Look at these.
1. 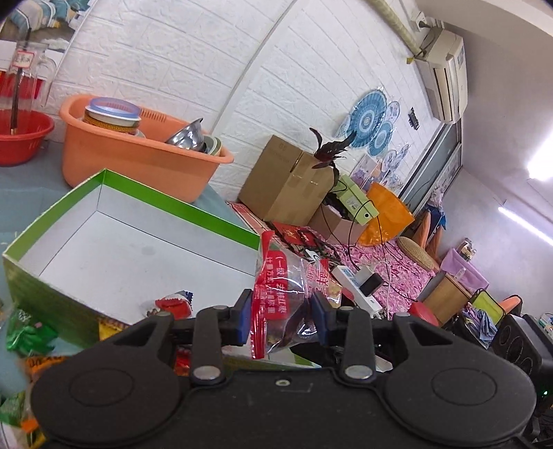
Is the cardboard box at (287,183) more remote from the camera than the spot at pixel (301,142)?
no
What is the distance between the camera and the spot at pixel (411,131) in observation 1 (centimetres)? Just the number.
141.8
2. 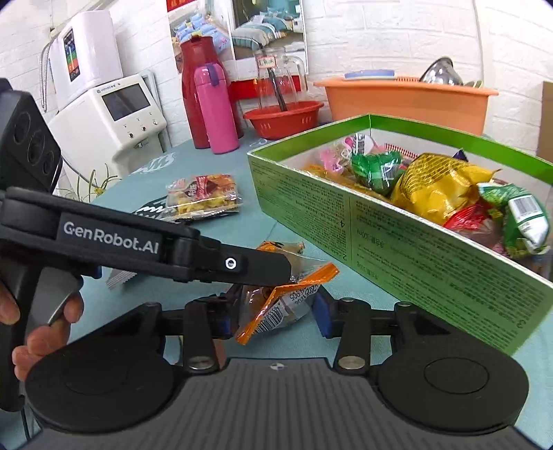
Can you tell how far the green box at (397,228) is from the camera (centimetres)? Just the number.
13.5
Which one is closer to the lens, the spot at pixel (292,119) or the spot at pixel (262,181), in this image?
spot at pixel (262,181)
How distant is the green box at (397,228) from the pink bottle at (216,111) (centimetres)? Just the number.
46.5
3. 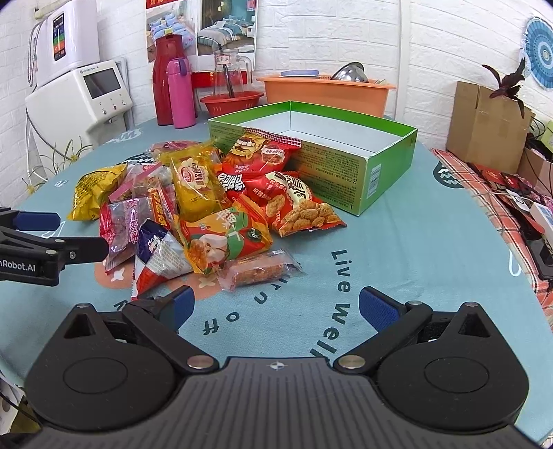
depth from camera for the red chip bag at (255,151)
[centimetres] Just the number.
29.8
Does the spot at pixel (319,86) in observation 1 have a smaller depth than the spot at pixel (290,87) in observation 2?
no
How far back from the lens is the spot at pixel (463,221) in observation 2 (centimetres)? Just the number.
14.4
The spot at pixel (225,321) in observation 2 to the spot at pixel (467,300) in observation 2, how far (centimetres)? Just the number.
12.4
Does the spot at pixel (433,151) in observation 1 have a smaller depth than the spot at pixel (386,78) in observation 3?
no
